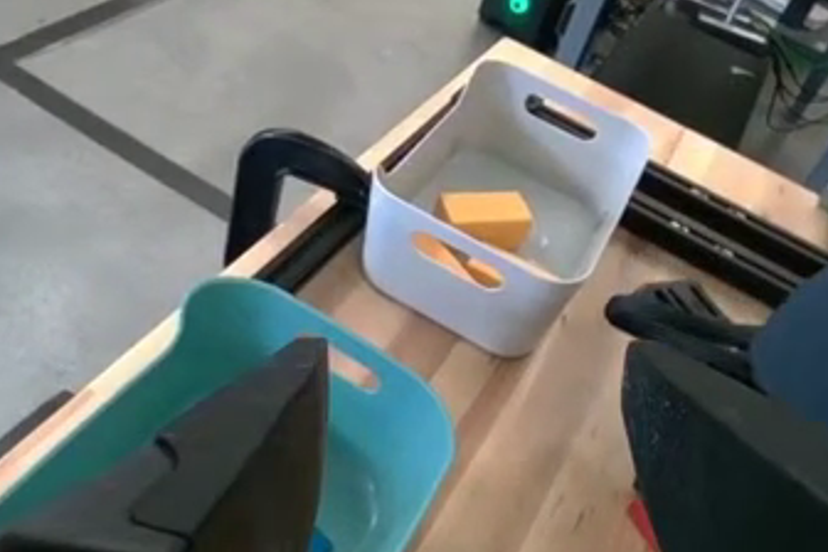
the orange block at pixel 491,213 camera depth = 0.529 m
range to the teal bin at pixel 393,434 from gripper tips = 0.277 m
end effector lateral offset to the orange block at pixel 491,213 = Right by 0.037 m
